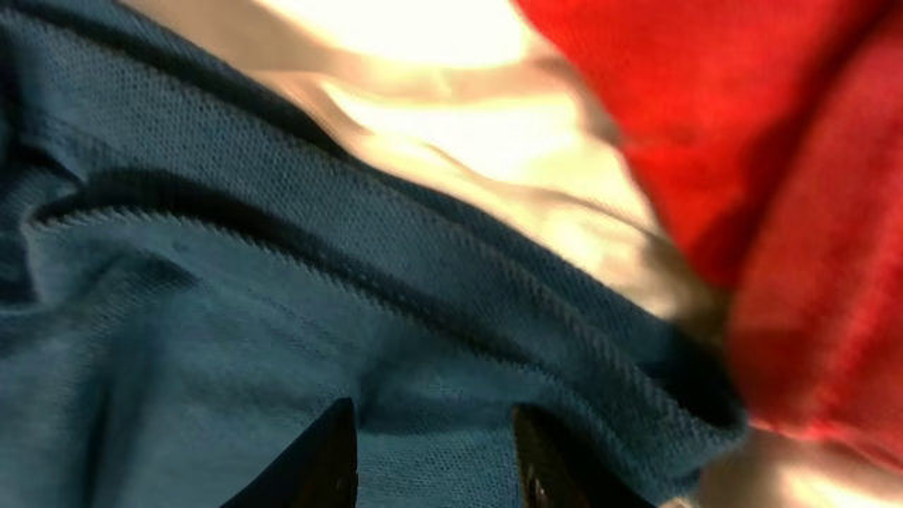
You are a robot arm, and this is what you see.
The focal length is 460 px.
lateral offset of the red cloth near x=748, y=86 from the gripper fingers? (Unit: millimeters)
right by 42
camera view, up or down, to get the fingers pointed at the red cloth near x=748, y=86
up
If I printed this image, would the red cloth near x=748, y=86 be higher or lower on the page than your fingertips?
higher
